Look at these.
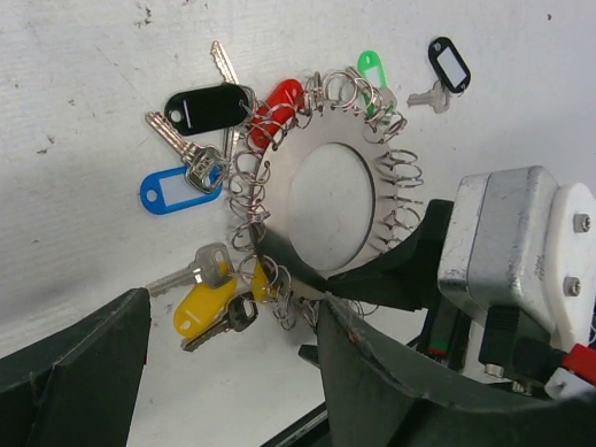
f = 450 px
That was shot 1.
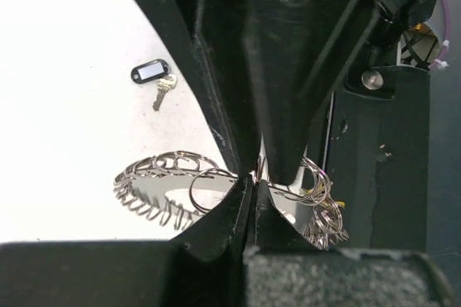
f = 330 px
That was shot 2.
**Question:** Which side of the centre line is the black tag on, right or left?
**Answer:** Left.

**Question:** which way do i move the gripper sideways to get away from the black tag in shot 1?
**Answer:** Right.

